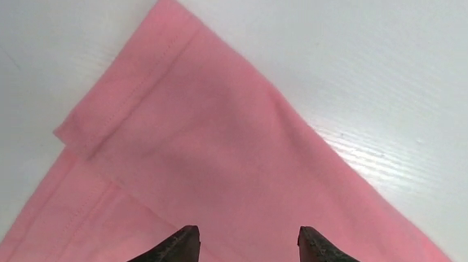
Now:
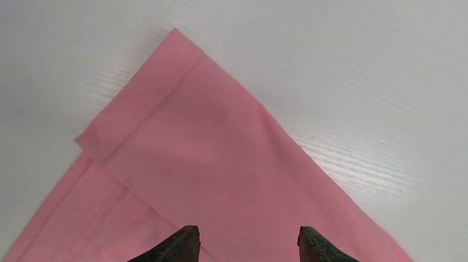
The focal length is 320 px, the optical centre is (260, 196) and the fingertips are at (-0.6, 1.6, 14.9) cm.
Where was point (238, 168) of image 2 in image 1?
[246, 161]
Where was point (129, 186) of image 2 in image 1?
[121, 184]
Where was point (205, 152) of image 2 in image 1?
[207, 143]
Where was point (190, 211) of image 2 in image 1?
[191, 211]
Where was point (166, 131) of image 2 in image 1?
[160, 119]
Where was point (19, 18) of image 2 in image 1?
out of view
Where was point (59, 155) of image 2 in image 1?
[39, 150]
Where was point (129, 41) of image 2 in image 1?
[115, 12]
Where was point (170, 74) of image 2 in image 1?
[163, 50]
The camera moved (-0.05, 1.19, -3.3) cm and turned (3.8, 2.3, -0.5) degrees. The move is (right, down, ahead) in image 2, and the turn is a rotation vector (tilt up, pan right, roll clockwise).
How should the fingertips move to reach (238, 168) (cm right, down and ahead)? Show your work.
Match in image 1: (246, 161)
Lens distortion: small
Corrected for the turn = (246, 161) rotated by (-3.8, -2.3, 0.5) degrees = (233, 182)
Disparity in y = 182 - 168 = 14 px
Pixels from centre = 182 - 196 = -14 px
Depth = (focal length * move down - pixels from centre * move ahead) / disparity = (320 * 1.19 - (-14) * (-3.3)) / 14 = (380.8 - 46.2) / 14 = 334.6 / 14 = 23.9 cm
Right of the camera = (x - centre x) * depth / focal length = (238 - 260) * 23.9 / 320 = -1.6 cm
Down from the camera = (y - centre y) * depth / focal length = (168 - 196) * 23.9 / 320 = -2.1 cm
Offset = (right, down, depth) - fingertips = (-1.6, -2.1, 23.9) - (-0.6, 1.6, 14.9) = (-1.0, -3.7, 9.0) cm
Would the fingertips close on that exact spot? no
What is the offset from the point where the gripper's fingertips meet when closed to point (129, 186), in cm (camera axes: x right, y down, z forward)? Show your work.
Match in image 1: (121, 184)
Lens distortion: small
Corrected for the turn = (121, 184) rotated by (-3.8, -2.3, 0.5) degrees = (106, 204)
Disparity in x = 106 - 129 = -23 px
Pixels from centre = 106 - 260 = -154 px
Depth = (focal length * move right - pixels from centre * move ahead) / disparity = (320 * (-0.05) - (-154) * (-3.3)) / (-23) = (-16 - 508.2) / (-23) = -524.2 / (-23) = 22.8 cm
Right of the camera = (x - centre x) * depth / focal length = (129 - 260) * 22.8 / 320 = -9.3 cm
Down from the camera = (y - centre y) * depth / focal length = (186 - 196) * 22.8 / 320 = -0.7 cm
Offset = (right, down, depth) - fingertips = (-9.3, -0.7, 22.8) - (-0.6, 1.6, 14.9) = (-8.7, -2.3, 7.9) cm
Would the fingertips close on that exact spot? no
